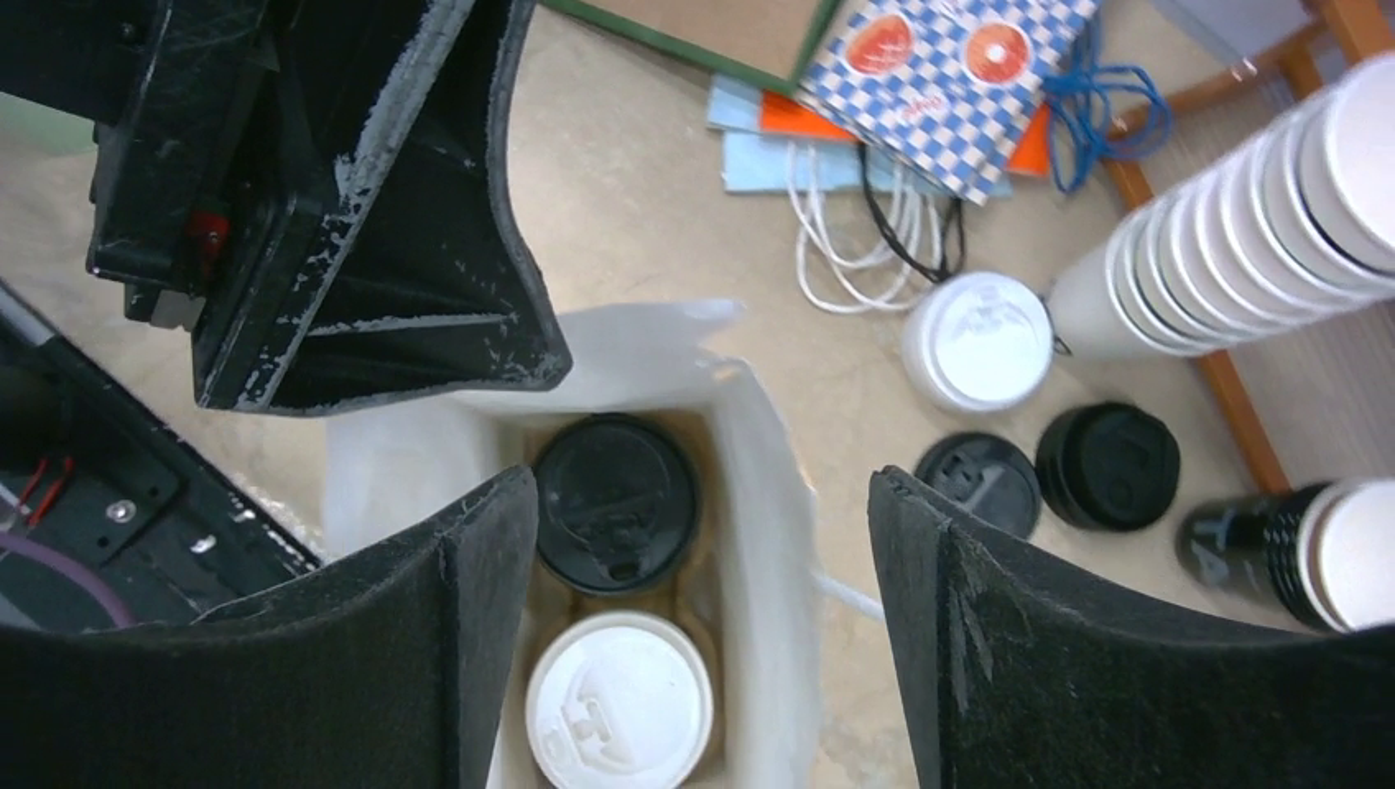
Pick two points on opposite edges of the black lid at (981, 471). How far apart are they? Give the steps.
Actual span: about 8.1 cm
Opposite edges: (938, 442), (1038, 509)
Apparent span = sqrt((1038 - 938)^2 + (509 - 442)^2) = 120 px
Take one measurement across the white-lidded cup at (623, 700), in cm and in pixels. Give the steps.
Actual span: about 8.7 cm
Opposite edges: (525, 700), (713, 700)
Apparent span = 713 - 525 = 188 px
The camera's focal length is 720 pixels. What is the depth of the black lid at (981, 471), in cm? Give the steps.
Distance from the camera = focal length * actual span / apparent span = 720 * 8.1 / 120 = 48.6 cm
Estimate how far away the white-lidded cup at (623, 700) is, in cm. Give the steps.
Distance from the camera = focal length * actual span / apparent span = 720 * 8.7 / 188 = 33.3 cm
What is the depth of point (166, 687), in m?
0.048
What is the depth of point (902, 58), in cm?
48.0
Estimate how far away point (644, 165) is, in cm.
49.7
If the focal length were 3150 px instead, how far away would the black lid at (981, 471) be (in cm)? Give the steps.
Distance from the camera = focal length * actual span / apparent span = 3150 * 8.1 / 120 = 212.6 cm
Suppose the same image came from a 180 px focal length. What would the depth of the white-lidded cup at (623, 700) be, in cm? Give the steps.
Distance from the camera = focal length * actual span / apparent span = 180 * 8.7 / 188 = 8.3 cm
